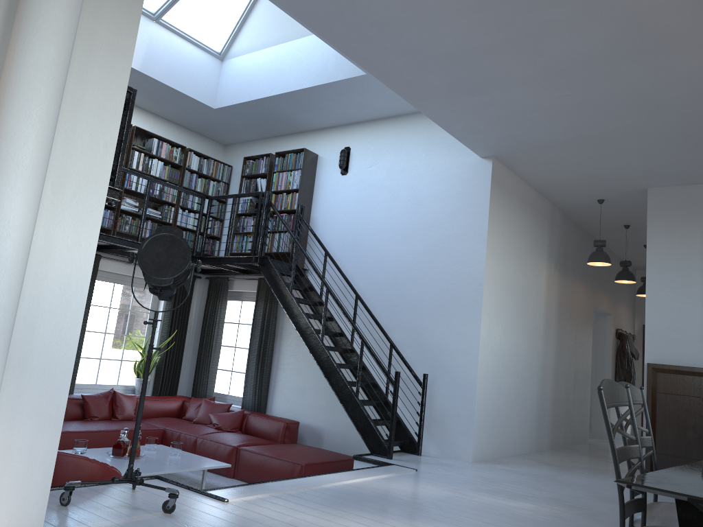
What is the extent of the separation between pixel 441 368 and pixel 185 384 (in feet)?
13.9

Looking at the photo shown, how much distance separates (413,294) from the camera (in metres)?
7.09

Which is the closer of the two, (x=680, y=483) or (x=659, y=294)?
(x=680, y=483)

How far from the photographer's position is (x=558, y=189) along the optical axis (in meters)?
7.82

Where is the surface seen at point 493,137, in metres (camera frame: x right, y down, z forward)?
(1.48, -1.05, 6.31)

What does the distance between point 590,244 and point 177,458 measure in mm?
7128

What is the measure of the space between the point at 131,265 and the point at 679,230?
22.8 feet

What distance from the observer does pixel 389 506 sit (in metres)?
3.96

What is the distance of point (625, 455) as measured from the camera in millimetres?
2221

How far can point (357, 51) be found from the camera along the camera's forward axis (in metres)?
4.85

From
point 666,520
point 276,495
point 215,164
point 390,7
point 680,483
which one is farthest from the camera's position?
point 215,164

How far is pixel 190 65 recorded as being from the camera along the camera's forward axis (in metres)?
7.94

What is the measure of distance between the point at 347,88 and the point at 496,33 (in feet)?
9.85

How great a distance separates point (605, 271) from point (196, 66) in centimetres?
757

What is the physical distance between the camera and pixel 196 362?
885cm

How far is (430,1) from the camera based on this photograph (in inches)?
160

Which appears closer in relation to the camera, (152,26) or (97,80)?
(97,80)

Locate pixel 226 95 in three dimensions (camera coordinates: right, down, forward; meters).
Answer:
(-1.68, -1.93, 8.16)

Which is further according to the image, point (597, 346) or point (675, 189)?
point (597, 346)

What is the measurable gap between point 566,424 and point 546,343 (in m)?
1.47

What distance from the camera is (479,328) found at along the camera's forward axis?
652 centimetres

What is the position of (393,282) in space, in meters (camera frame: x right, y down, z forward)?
(0.50, 0.52, 7.30)

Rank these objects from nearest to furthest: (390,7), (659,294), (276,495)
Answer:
(276,495) < (390,7) < (659,294)
